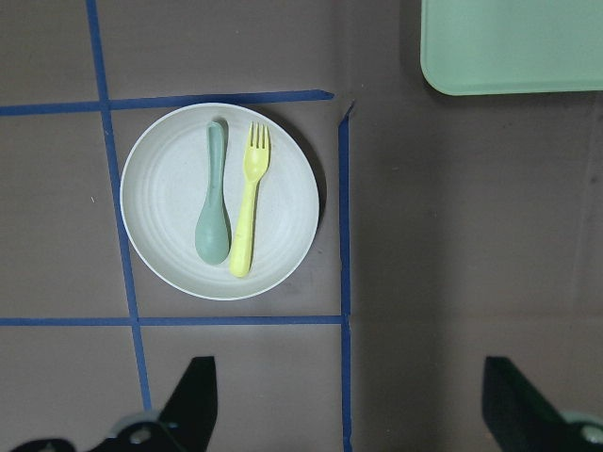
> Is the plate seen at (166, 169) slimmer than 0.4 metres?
yes
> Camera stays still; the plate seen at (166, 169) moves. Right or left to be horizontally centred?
right
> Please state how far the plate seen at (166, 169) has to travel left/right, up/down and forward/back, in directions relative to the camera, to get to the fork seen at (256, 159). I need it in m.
right: 0.096, up: 0.008, back: 0.017
